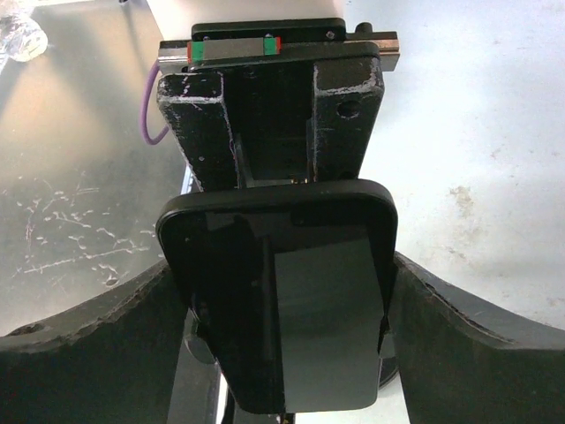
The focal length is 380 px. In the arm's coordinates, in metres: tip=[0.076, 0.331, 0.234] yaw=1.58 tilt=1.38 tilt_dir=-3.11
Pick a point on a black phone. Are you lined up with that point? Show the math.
Black phone: at (280, 251)
Where the gripper would land, going straight down: (285, 258)
Gap right in the image ≈ 0.003 m
Gap up in the image ≈ -0.009 m
Image right, in the arm's axes = (cos(yaw), sin(yaw)) = (cos(1.58), sin(1.58)) = (-0.009, 1.000)
Image up, in the arm's axes = (-sin(yaw), cos(yaw)) = (-1.000, -0.009)
Move = gap right × image right + gap up × image up = 0.003 × (-0.009, 1.000) + (-0.009) × (-1.000, -0.009) = (0.009, 0.003) m
Target = tip + move = (0.076, 0.331) + (0.009, 0.003) = (0.085, 0.334) m
Distance to move = √(0.009² + 0.003²) = 0.009 m
Lined up (within 0.02 m)? 0.009 < 0.02, so yes
